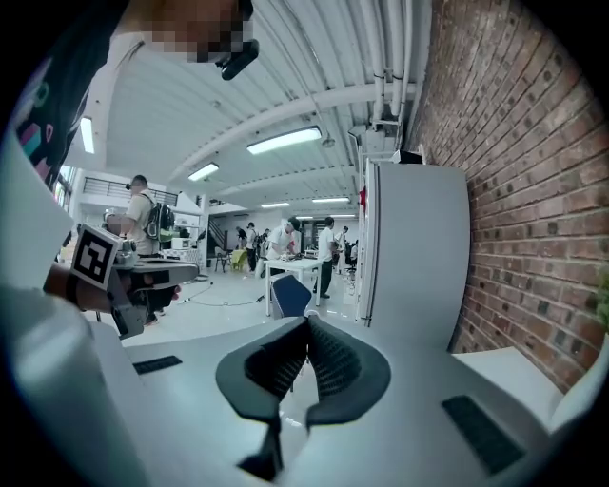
I need to know: is the surface at x=263, y=185 over 2.1 meters from the camera?
=> Yes.
I need to know: is the surface at x=329, y=117 over 3 meters from the camera?
=> No.
I need to know: is the surface at x=254, y=185 over 9 meters from the camera?
=> No.
I need to know: is the surface at x=379, y=131 over 0.9 meters from the camera?
=> Yes.
I need to know: is the surface at x=300, y=146 over 4 meters from the camera?
=> No.
I need to know: is the surface at x=281, y=191 over 6.4 meters from the camera?
=> No.
Tell me the distance from the viewpoint to the surface at x=241, y=188. Give it in m. Number only.
=> 4.09
